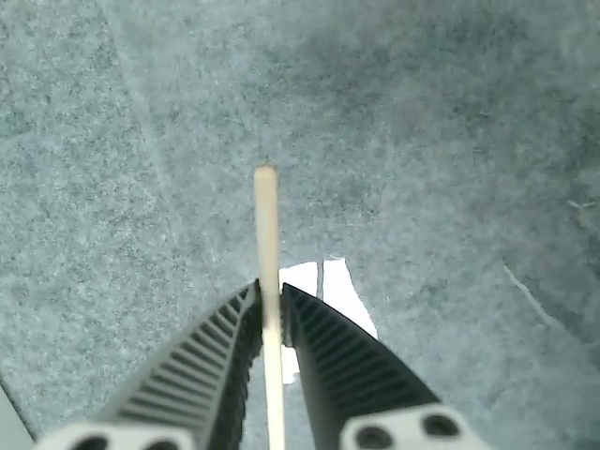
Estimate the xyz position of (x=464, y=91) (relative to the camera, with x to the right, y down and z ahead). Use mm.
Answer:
(75, -61, 193)

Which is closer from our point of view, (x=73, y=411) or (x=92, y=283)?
(x=92, y=283)

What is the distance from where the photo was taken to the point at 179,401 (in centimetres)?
8.3

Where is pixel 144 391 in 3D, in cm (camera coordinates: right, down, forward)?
(-3.1, 3.3, 8.5)

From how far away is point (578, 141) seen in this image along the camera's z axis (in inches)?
7.55

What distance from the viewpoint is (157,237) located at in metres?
0.228

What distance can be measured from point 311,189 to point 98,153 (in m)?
0.112

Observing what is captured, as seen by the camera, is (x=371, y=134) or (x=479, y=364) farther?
(x=479, y=364)

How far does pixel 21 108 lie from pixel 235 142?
0.377ft

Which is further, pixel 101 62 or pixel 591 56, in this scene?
pixel 101 62

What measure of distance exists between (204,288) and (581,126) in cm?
19.9

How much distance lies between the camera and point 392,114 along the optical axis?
199 mm

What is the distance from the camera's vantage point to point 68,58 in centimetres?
21.0

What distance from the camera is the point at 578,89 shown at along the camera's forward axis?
0.612 ft

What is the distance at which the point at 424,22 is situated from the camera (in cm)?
18.7

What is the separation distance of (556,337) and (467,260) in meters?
0.061

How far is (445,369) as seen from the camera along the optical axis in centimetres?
22.7
